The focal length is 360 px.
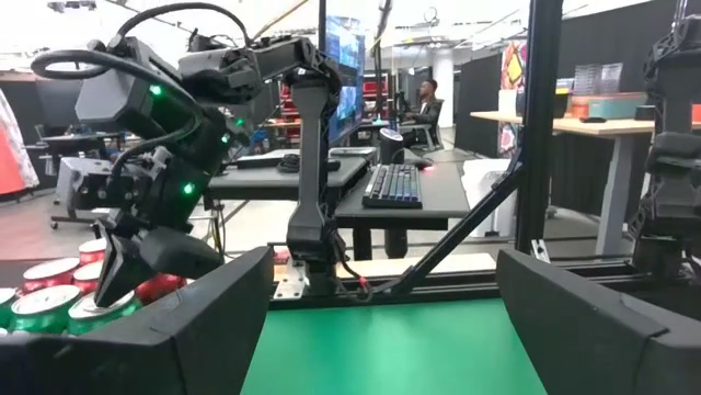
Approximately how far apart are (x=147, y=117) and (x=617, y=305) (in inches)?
12.27

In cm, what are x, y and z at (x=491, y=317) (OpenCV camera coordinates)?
(21.9, 18.6, 56.3)

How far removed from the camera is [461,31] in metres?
4.733

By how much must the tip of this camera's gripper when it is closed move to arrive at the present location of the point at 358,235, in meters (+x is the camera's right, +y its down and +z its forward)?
(0.004, 0.078, 0.886)

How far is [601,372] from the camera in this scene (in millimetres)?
67

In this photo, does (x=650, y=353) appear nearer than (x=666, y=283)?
Yes

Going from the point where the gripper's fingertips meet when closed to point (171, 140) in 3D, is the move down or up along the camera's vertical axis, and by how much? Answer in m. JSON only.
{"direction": "up", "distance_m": 0.070}

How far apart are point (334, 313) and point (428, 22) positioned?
4962 millimetres

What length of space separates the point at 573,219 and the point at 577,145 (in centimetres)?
64.6

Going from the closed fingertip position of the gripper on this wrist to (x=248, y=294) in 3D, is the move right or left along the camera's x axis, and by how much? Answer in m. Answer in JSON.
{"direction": "left", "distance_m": 0.036}

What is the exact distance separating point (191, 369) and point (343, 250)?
57.1cm

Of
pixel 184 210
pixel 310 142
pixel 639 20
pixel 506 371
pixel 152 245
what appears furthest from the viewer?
pixel 639 20

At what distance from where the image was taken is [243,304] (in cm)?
8.3

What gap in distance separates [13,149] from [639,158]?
6.328 meters

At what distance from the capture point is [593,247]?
8.477 ft

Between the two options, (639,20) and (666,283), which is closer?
(666,283)

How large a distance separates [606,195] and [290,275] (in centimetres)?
215.5

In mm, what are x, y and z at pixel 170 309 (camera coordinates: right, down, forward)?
(-34, 20, 65)

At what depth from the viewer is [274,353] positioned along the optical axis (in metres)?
0.513

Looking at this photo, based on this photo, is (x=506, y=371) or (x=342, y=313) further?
(x=342, y=313)

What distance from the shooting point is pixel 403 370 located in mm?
468

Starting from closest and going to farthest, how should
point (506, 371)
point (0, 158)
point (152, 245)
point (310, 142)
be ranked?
point (152, 245) → point (506, 371) → point (310, 142) → point (0, 158)

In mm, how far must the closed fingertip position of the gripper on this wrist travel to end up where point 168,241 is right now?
237

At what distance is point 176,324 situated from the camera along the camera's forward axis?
0.061 meters

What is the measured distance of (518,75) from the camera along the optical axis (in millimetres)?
3820

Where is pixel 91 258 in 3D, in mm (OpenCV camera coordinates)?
(-346, 76, 463)

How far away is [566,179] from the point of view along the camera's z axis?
318.9cm
